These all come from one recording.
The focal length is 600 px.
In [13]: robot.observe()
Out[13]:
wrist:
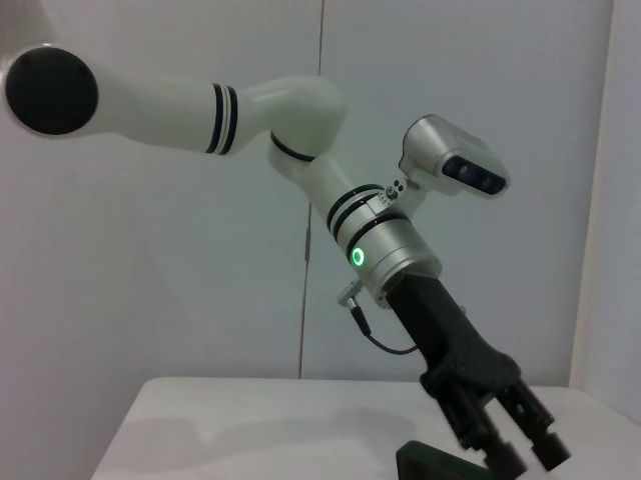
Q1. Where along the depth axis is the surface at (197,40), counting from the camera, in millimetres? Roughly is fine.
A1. 667 mm.

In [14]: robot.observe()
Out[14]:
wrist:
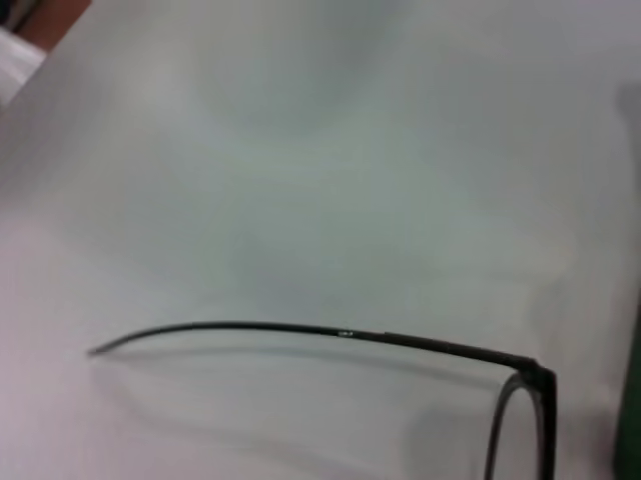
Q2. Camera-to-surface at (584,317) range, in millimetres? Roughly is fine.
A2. 270 mm.

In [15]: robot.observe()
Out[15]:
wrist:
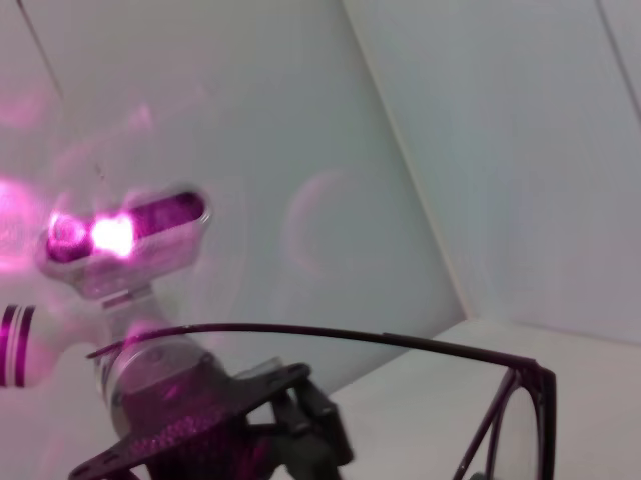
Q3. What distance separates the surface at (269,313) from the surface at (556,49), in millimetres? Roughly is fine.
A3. 423 mm.

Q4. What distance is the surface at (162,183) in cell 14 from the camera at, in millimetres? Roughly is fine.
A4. 257 mm.

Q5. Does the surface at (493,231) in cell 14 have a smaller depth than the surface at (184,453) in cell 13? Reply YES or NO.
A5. YES.

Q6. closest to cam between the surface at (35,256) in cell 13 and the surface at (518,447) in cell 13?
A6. The surface at (518,447) in cell 13.

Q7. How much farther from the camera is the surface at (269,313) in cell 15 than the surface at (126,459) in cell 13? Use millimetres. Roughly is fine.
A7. 228 mm.

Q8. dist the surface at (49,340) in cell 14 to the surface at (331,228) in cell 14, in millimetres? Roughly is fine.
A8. 120 mm.

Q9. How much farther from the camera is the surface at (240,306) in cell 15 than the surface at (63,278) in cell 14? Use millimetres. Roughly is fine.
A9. 477 mm.

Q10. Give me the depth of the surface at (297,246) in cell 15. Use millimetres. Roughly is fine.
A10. 736 mm.

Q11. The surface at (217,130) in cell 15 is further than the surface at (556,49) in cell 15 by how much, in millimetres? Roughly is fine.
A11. 205 mm.

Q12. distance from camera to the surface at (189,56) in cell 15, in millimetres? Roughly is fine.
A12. 687 mm.

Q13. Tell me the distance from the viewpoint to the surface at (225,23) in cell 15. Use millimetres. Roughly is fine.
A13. 697 mm.

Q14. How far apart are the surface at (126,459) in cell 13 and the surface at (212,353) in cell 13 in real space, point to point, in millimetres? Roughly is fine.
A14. 227 mm.

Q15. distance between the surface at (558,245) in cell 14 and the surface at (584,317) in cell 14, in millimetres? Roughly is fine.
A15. 34 mm.

